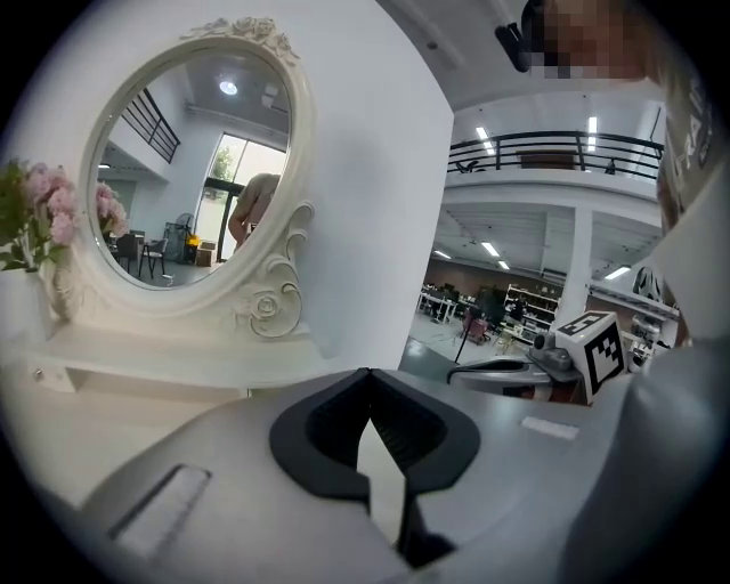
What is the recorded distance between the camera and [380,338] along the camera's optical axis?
2.152ft

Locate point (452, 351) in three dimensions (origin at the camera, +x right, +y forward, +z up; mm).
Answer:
(1483, 2748, -1142)

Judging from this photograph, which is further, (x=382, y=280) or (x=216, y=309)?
(x=382, y=280)

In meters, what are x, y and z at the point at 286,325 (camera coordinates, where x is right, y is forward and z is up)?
(-0.189, 0.375, -0.090)

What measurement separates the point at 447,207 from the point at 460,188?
1.371ft

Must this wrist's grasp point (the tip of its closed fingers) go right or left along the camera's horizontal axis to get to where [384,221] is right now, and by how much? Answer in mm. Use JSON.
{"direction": "right", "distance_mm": 46}

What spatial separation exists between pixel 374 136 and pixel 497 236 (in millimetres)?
4062

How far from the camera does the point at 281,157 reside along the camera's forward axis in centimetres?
29.4

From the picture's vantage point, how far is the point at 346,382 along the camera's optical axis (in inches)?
3.36

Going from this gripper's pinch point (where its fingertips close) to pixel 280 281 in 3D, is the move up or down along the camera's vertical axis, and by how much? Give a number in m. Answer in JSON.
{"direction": "up", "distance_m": 0.066}

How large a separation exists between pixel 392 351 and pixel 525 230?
11.415ft

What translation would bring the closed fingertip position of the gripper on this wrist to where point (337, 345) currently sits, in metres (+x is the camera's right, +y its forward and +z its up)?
(-0.105, 0.409, -0.129)

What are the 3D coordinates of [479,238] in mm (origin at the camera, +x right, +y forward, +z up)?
(2649, 3595, 1145)

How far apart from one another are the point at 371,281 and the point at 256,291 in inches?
13.21

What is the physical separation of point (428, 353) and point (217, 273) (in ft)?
9.046

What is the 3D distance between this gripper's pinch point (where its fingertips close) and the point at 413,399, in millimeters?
46

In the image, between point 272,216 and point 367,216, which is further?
point 367,216

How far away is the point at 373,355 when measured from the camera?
25.84 inches

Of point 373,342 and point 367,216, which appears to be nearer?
point 367,216

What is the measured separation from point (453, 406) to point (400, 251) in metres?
0.593

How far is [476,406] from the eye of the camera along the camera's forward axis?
5.2cm

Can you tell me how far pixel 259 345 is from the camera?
345mm

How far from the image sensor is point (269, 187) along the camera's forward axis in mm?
296

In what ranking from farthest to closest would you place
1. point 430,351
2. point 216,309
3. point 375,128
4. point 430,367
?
point 430,351, point 430,367, point 375,128, point 216,309

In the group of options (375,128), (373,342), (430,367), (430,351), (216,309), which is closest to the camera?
(216,309)

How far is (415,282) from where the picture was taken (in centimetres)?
72.7

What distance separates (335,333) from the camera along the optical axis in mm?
506
